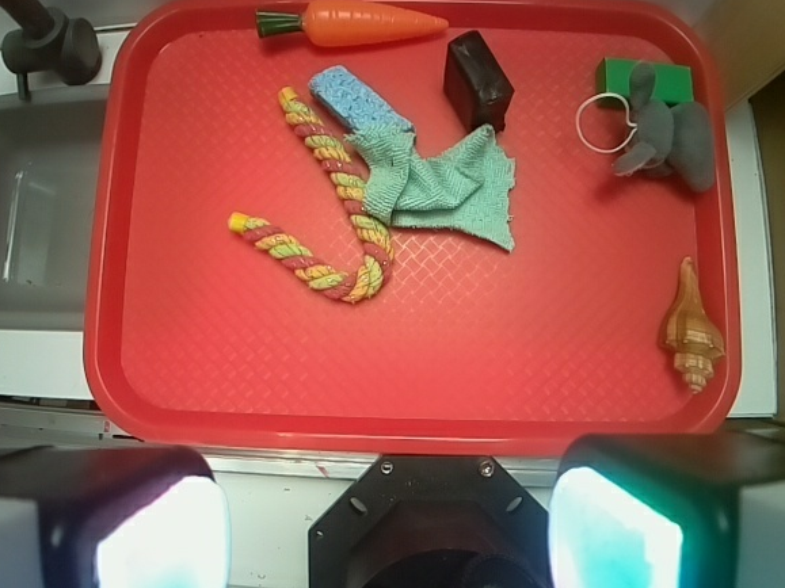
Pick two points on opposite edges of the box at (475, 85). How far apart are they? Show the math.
True size ≈ 4.2 cm
Endpoints: (448, 102), (502, 70)
Apparent size = √((502 − 448)² + (102 − 70)²) = 63 px
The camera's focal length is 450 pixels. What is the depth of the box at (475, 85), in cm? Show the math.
Distance from the camera = focal length × true size / apparent size = 450 × 4.2 / 63 = 30.0 cm
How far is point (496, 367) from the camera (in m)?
0.300
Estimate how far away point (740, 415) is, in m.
0.302
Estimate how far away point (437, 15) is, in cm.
31.7
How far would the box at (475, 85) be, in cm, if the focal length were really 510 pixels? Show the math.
Distance from the camera = focal length × true size / apparent size = 510 × 4.2 / 63 = 34.0 cm
